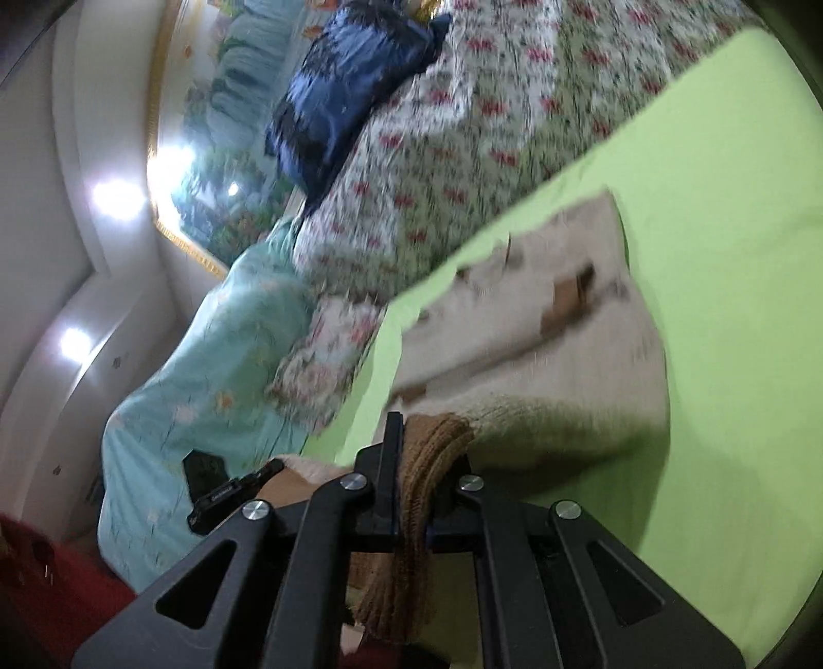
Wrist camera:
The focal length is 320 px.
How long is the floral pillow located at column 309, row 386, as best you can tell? Somewhere around 39.8 cm.
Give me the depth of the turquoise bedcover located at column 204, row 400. The depth is 68.6 cm.
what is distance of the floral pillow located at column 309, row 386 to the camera It's roughly 85.9 cm from the lens.
